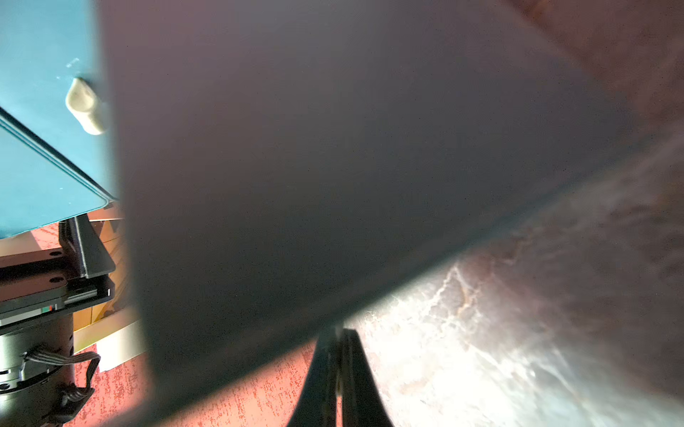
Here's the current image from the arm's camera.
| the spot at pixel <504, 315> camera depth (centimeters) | 7.5 |
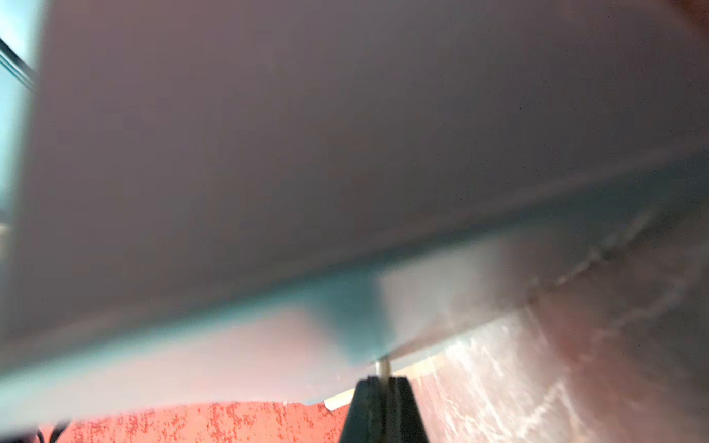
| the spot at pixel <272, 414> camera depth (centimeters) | 67.2 |
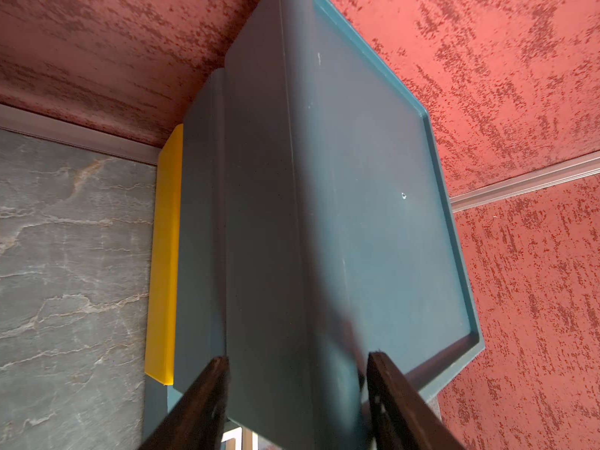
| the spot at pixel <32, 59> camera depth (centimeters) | 18.9 |
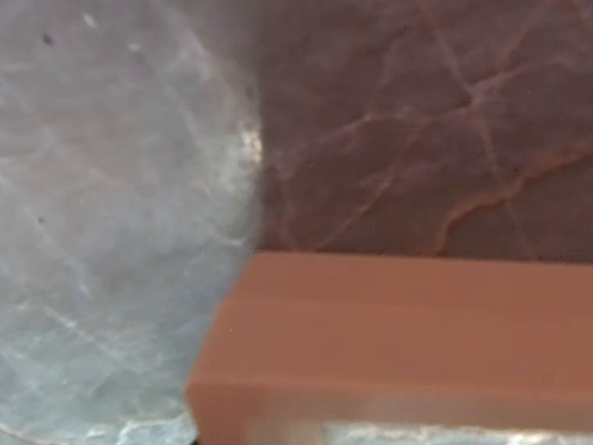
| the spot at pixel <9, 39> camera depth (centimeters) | 8.1 |
